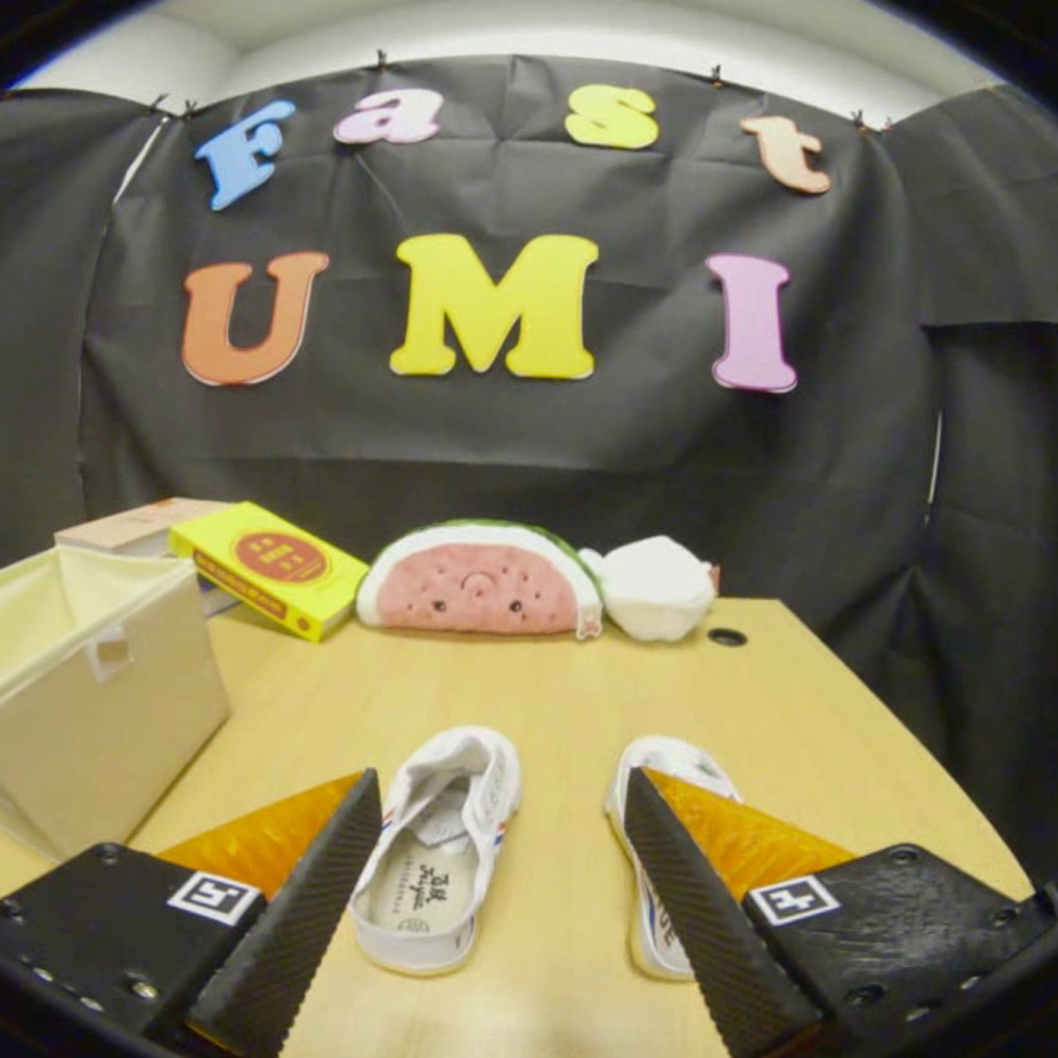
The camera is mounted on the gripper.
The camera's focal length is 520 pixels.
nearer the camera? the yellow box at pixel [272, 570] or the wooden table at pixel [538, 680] The wooden table
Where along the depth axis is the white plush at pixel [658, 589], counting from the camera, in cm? Approx. 59.4 centimeters
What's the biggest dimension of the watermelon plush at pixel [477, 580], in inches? Approx. 10.8 inches
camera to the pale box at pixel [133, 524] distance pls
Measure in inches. Approx. 23.7 inches
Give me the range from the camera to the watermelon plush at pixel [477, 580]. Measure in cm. Approx. 59.7 centimeters
